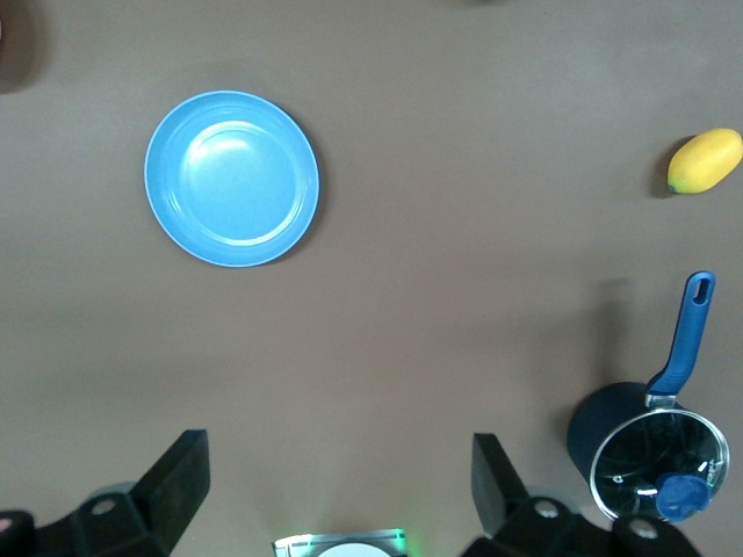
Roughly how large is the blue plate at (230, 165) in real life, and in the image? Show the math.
Actual size ~ 20.1 cm
Edge pixels: (168, 115), (295, 242)
Apparent size = sqrt((295 - 168)**2 + (242 - 115)**2) = 180 px
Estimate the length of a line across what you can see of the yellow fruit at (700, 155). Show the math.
Actual size ~ 5.5 cm
Edge pixels: (690, 141), (719, 180)
Apparent size = sqrt((719 - 690)**2 + (180 - 141)**2) = 49 px
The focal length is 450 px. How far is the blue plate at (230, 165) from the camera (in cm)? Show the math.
Depth = focal length * actual size / apparent size = 450 * 20.1 / 180 = 50.2 cm
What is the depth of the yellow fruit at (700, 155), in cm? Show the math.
Depth = focal length * actual size / apparent size = 450 * 5.5 / 49 = 50.5 cm
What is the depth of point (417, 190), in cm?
54.5
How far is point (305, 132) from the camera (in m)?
0.53
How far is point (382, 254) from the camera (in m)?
0.56
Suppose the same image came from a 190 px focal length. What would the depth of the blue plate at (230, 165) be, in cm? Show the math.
Depth = focal length * actual size / apparent size = 190 * 20.1 / 180 = 21.2 cm
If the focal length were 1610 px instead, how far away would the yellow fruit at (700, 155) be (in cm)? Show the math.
Depth = focal length * actual size / apparent size = 1610 * 5.5 / 49 = 180.7 cm
